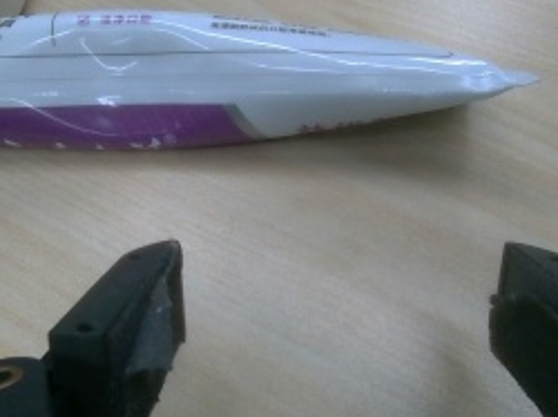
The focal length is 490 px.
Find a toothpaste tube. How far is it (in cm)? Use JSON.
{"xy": [159, 85], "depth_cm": 13.0}
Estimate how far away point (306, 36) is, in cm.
12.6
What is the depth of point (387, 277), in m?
0.130
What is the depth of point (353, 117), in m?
0.132
